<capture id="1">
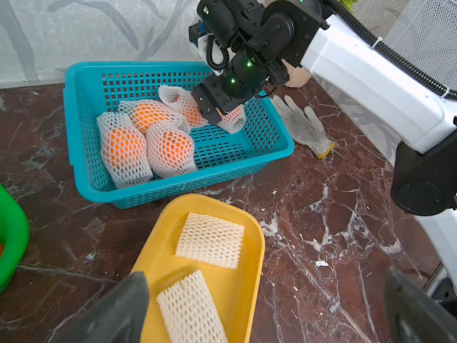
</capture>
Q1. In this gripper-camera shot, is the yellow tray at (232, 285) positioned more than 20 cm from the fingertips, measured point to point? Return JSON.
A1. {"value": true}

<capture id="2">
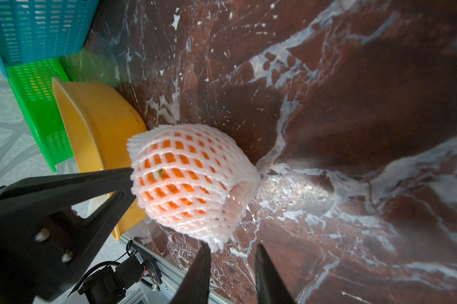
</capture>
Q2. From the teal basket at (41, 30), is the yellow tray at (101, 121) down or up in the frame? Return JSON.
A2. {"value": "down"}

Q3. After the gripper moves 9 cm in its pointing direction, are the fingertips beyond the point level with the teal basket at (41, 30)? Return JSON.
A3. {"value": false}

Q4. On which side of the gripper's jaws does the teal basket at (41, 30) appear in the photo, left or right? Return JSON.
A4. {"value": "left"}

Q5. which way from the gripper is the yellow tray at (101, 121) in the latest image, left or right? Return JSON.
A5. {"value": "left"}

